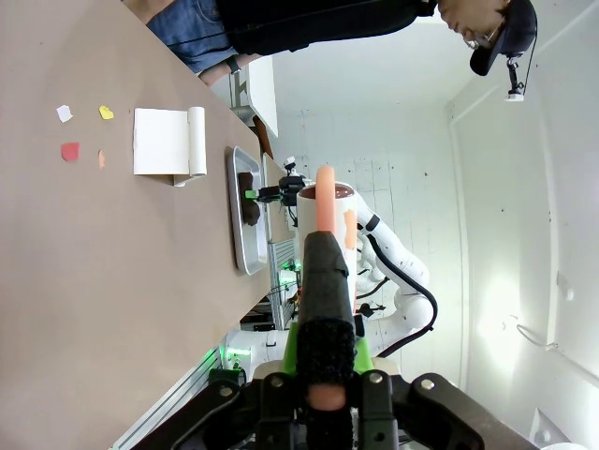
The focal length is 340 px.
How far is the scraps at (70, 151) located from the table at (56, 282)? Tell me briefly.
Looks like 145 millimeters.

How far is the spot at (52, 265) located from the spot at (428, 58)? Tell me briefly.
Looks like 3420 millimeters.

How far is the spot at (128, 160) located from the spot at (118, 16)? Tell me briefly.
Looks like 224 millimeters.

How far is the spot at (327, 28) located from the spot at (35, 112)? Tell me briefly.
Looks like 641 millimeters.

Looking at this photo, what's the depth of the table at (56, 282)? Tell me briefly.
283 millimeters or so.

Is the spot at (410, 193) farther from the camera than the scraps at (70, 151), or is it the other way around? Tell me briefly.
The spot at (410, 193), by depth.

How far back from the lens is the spot at (128, 160)? Tell me briefly.
Its depth is about 434 millimeters.

Work out how far the spot at (118, 16) is from the camera's viewpoint. Tell me briefly.
Looks like 380 millimeters.

